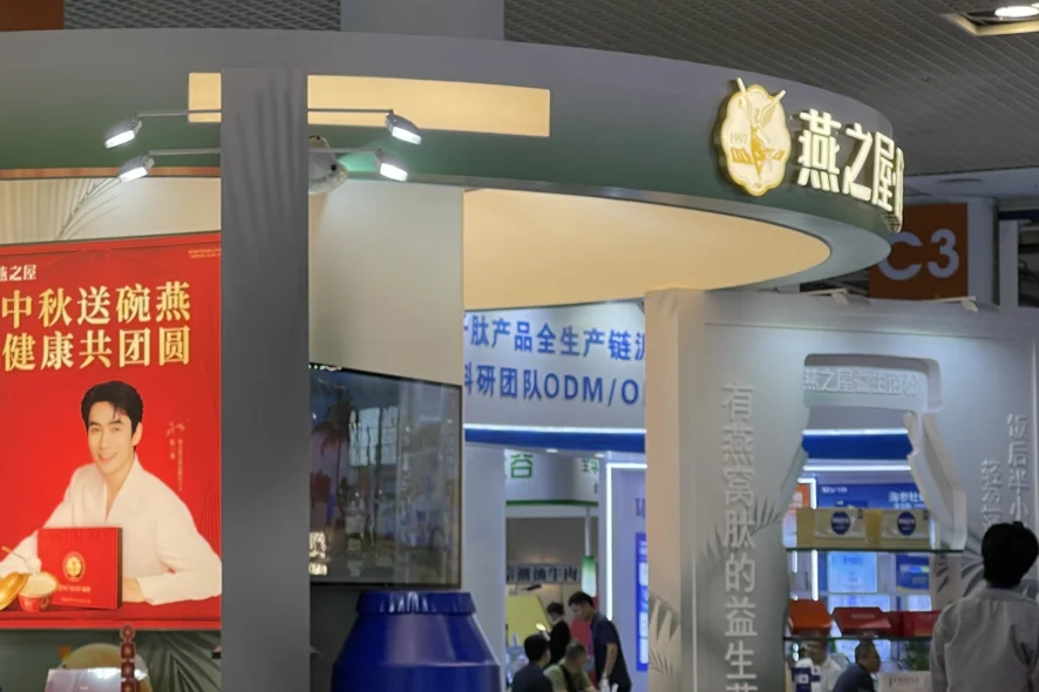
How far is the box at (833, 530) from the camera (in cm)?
1804.1
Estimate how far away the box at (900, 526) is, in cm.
1824.6
